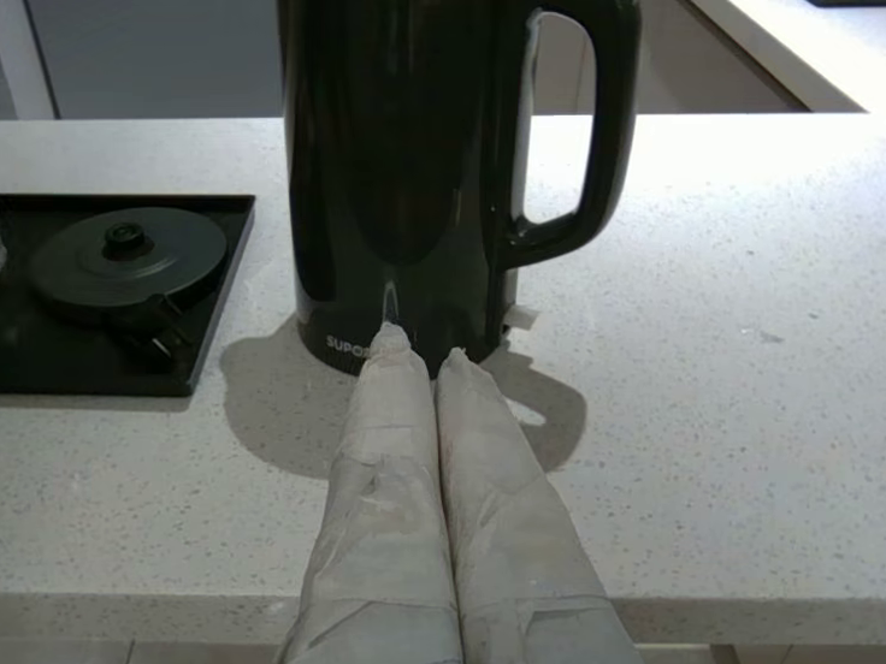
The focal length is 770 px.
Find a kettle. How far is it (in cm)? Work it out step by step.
Location: (409, 182)
Edge pixels: (288, 187), (622, 187)
Span in pixels = 622 - 288 = 334 px
Real span ≈ 17.4 cm
Distance = focal length · real span / span in pixels = 770 · 17.4 / 334 = 40.1 cm
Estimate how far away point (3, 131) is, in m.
0.77
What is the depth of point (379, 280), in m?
0.42
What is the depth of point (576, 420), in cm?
43.6
